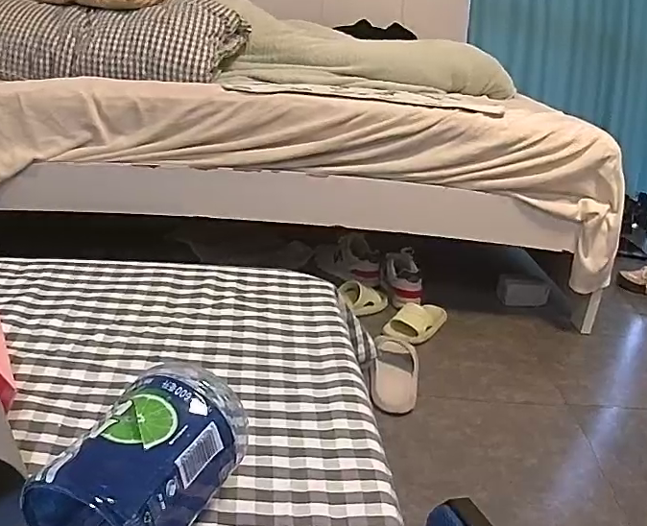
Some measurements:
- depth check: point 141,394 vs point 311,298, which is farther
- point 311,298
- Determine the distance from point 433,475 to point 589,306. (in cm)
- 90.0 cm
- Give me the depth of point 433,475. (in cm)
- 109.8 cm
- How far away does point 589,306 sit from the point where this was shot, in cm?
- 169.9 cm
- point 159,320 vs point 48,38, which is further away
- point 48,38
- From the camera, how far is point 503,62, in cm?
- 295.3 cm
